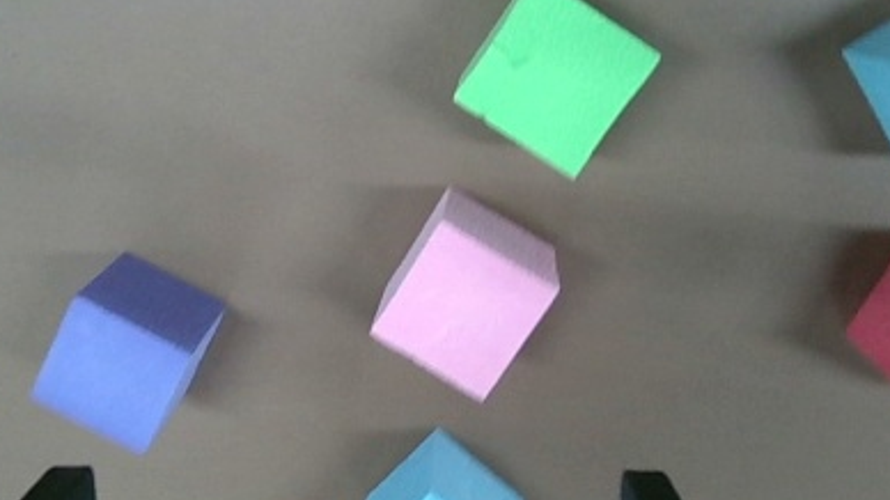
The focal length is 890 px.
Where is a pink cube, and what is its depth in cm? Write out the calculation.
Location: (475, 285)
Edges: (425, 366), (512, 223)
Apparent span = √((512 − 425)² + (366 − 223)²) = 167 px
Real span ≈ 7.8 cm
Distance from the camera = focal length × real span ÷ apparent span = 890 × 7.8 ÷ 167 = 41.6 cm
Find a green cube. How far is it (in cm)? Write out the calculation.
Location: (556, 72)
Edges: (513, 138), (597, 13)
Apparent span = √((597 − 513)² + (138 − 13)²) = 151 px
Real span ≈ 5.9 cm
Distance from the camera = focal length × real span ÷ apparent span = 890 × 5.9 ÷ 151 = 34.8 cm
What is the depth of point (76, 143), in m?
0.441
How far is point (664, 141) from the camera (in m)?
0.419
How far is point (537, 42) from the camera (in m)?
0.352
